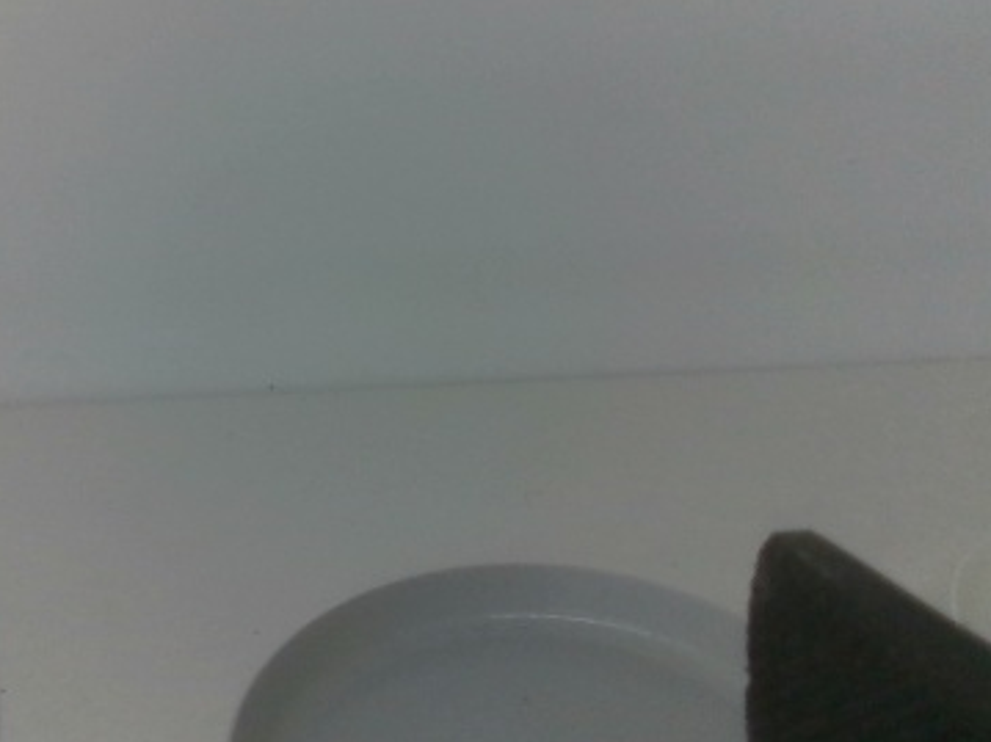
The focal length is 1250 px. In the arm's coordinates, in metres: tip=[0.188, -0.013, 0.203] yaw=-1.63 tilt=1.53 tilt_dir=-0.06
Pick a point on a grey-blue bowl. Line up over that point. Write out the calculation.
Grey-blue bowl: pixel (509, 699)
Spot straight below the gripper: below the image
Offset right in the image ≈ 0.054 m
Offset up in the image ≈ 0.240 m
Image right, in the arm's axes = (cos(yaw), sin(yaw)) = (cos(-1.63), sin(-1.63)) = (-0.059, -0.998)
Image up, in the arm's axes = (-sin(yaw), cos(yaw)) = (0.998, -0.059)
Move = offset right × image right + offset up × image up = 0.054 × (-0.059, -0.998) + 0.240 × (0.998, -0.059) = (0.236, -0.068) m
New position = tip + move = (0.188, -0.013) + (0.236, -0.068) = (0.424, -0.081) m
Length of the move = √(0.236² + (-0.068)²) = 0.246 m
Lined up before moving (within 0.02 m)? 0.246 ≥ 0.02, so no
